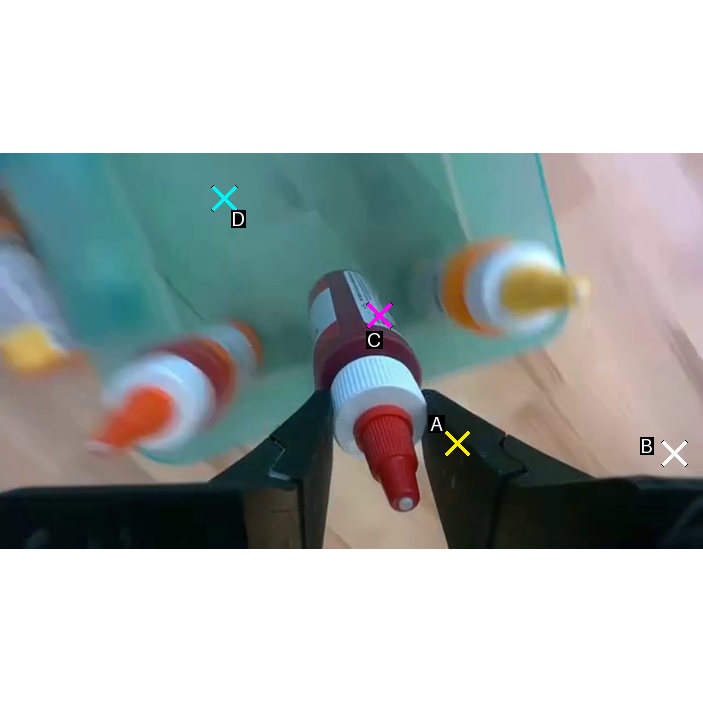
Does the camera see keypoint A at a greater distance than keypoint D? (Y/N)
N
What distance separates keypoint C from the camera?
Estimated at 5.0 in.
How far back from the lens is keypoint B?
I'd say 9.1 in.
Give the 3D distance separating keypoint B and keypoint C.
Best guess: 9.5 in.
